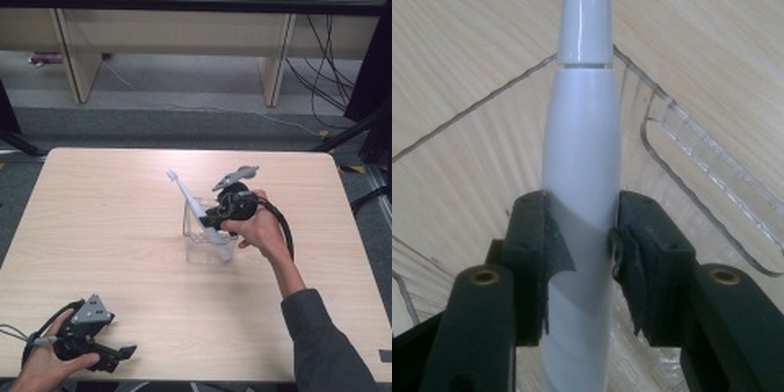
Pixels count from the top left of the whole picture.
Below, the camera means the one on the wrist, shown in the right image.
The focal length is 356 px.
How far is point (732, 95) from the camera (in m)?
0.239
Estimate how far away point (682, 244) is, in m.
0.073
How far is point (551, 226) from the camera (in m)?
0.090
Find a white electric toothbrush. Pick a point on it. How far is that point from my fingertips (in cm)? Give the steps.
Where the fingertips would meet: at (577, 216), depth: about 11.2 cm
White electric toothbrush: at (580, 178), depth: about 8.4 cm
Ahead = object depth - fingertip depth = 8.4 - 11.2 = -2.8 cm
Right of the fingertips: about -0.2 cm
Down from the fingertips: about -1.1 cm
Distance = sqrt(ahead^2 + right^2 + down^2) = sqrt((-2.8)^2 + (-0.2)^2 + (-1.1)^2) = 3.0 cm
